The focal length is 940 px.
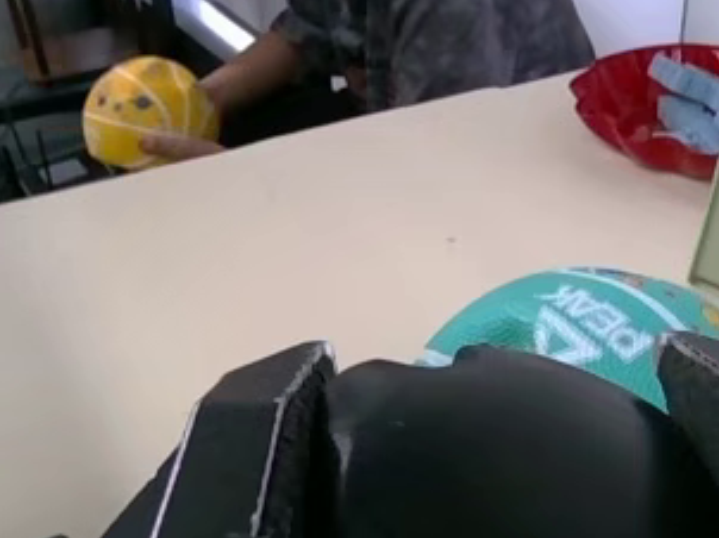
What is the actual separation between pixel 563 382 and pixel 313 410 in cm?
2.3

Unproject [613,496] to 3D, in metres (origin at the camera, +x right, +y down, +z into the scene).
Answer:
(0.021, 0.018, 0.073)

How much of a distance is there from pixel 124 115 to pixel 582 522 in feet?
4.08

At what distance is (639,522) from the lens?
0.07 m

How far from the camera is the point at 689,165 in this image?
72.4 centimetres

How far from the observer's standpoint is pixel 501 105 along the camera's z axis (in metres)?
0.90

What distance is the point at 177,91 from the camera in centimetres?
129.6

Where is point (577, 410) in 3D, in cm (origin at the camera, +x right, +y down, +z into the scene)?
(1.9, 1.3, 8.1)

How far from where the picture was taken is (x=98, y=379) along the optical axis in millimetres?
586

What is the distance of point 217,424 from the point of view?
0.07 meters

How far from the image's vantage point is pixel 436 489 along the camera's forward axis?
0.240 feet

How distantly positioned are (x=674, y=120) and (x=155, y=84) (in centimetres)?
74.3

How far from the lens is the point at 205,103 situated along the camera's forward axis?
1.35 metres

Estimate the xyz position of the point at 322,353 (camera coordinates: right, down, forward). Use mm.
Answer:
(-4, 8, 93)

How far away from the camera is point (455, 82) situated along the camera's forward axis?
3.429 ft

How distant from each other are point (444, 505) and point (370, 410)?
1.3 cm
